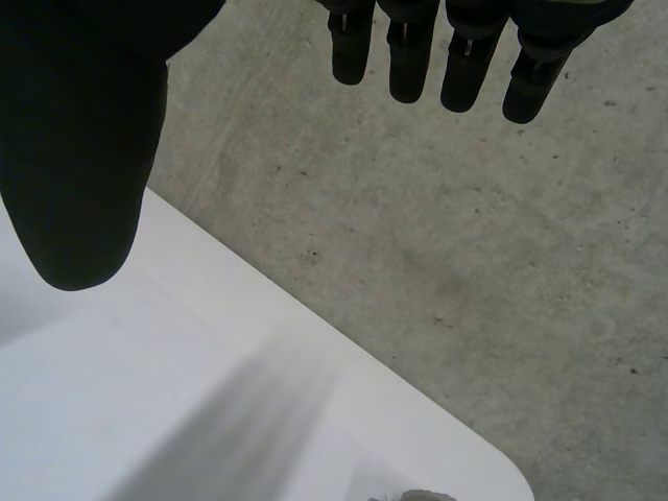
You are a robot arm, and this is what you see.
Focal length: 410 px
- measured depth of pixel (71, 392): 12.4 inches.
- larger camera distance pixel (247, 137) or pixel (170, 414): Pixel (247, 137).
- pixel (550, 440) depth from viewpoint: 22.8 inches.
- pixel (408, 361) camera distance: 24.1 inches.
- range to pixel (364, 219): 22.8 inches.
